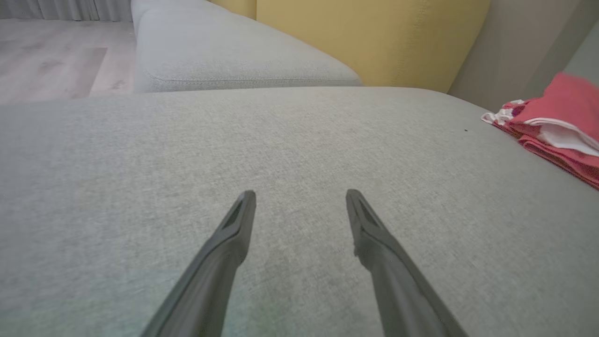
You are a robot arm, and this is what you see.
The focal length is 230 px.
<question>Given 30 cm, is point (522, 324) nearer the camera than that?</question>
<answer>Yes</answer>
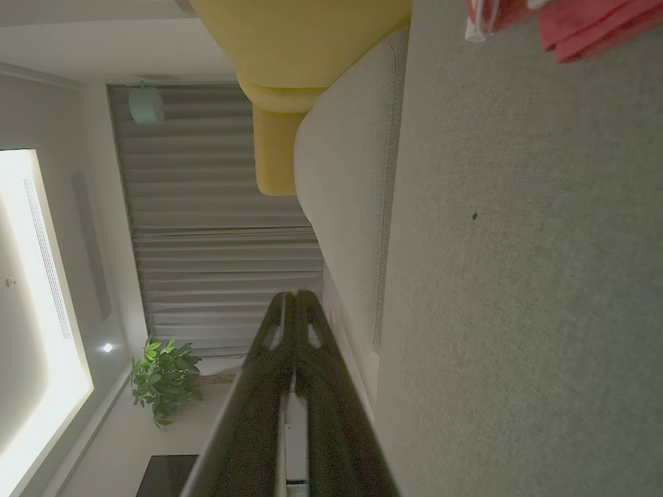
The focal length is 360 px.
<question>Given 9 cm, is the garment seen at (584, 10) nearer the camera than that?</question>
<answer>No</answer>
